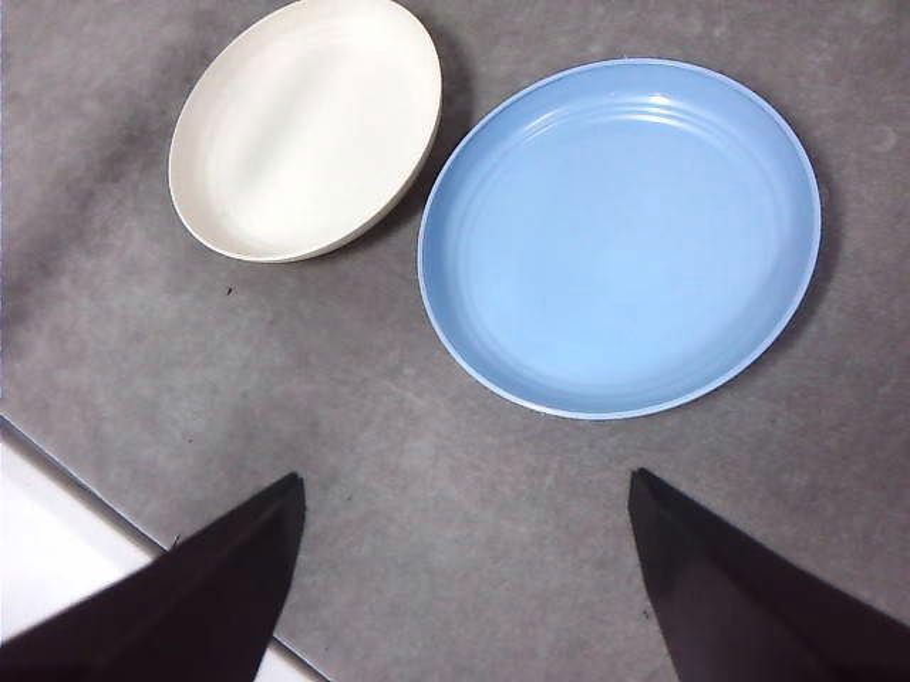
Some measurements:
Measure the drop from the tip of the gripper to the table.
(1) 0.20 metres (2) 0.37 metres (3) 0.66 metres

(1)

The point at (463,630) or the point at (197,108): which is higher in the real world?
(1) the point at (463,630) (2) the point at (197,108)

(2)

